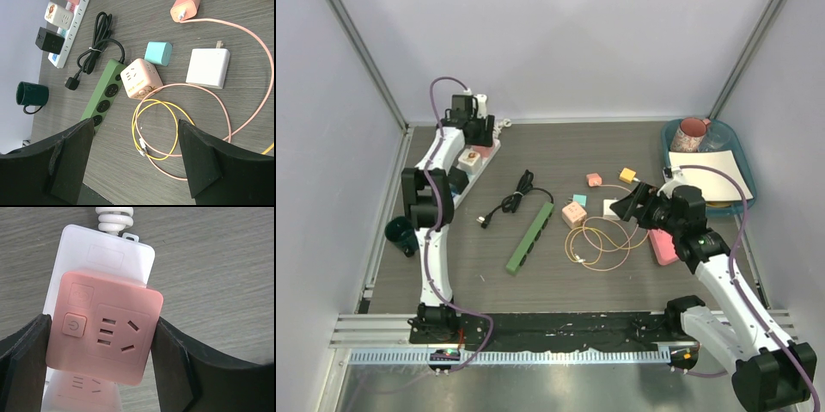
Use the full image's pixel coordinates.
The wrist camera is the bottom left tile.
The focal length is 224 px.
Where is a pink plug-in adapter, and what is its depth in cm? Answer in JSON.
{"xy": [105, 325], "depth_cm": 12.3}
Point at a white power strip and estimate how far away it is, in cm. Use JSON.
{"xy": [111, 252], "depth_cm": 17.2}
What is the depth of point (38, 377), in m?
0.114
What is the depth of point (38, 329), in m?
0.115
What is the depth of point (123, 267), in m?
0.175
